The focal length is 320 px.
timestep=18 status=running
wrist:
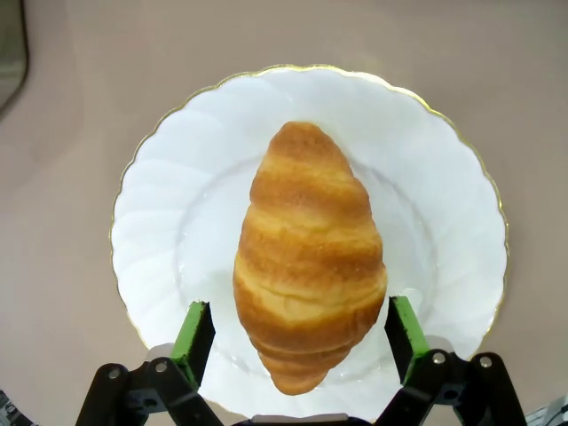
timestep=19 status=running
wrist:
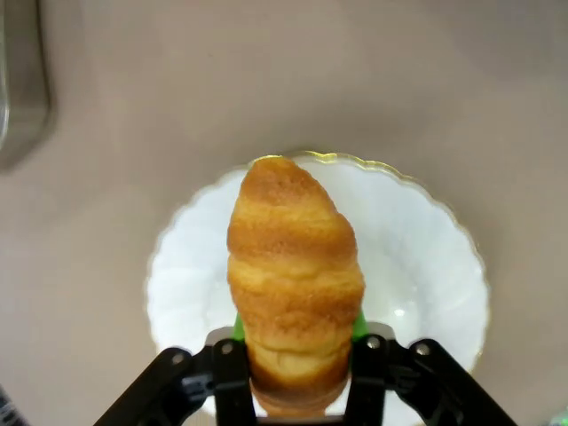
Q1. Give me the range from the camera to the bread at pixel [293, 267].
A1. 4.4 inches

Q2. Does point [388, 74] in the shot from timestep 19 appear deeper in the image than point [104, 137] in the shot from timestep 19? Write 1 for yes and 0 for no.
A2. 0

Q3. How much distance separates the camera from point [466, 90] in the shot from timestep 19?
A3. 5.5 inches

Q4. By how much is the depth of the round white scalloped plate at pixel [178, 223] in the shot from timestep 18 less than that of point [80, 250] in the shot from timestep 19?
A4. 2.1 inches

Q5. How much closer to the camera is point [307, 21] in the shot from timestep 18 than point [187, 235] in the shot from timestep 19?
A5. 1.9 inches

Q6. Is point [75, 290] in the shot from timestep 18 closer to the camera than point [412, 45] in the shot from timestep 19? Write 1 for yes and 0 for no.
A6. 0

